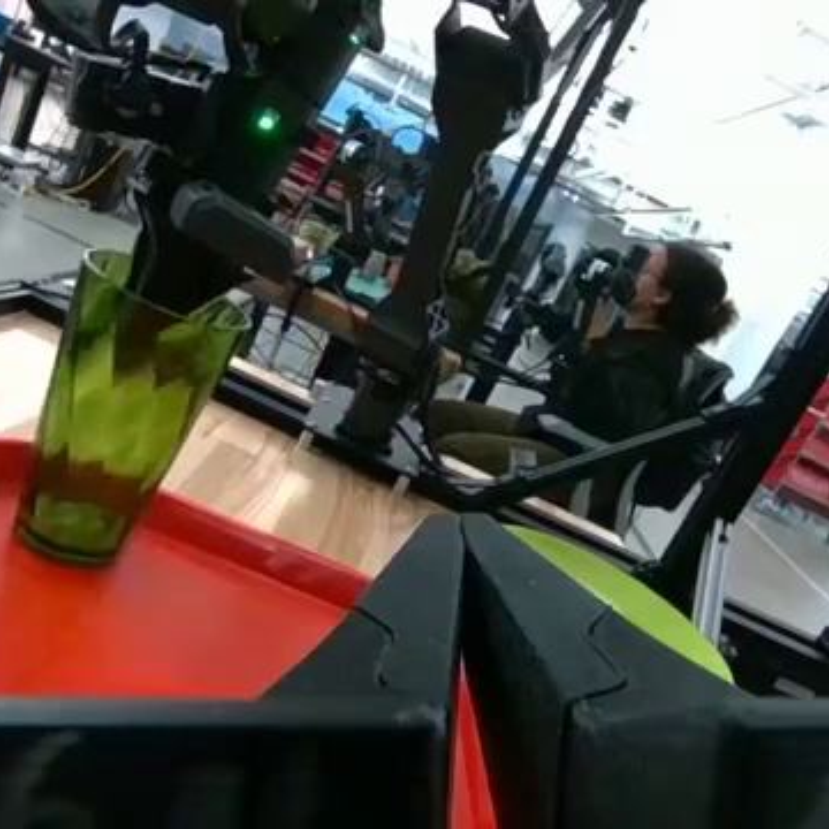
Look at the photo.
Panning which way, right or left, would carry the cup out of view before it ever reaches the centre?
Answer:
Right
If the cup were pushed to the left in the image, would it end up nearer the photo's centre?
Answer:
No
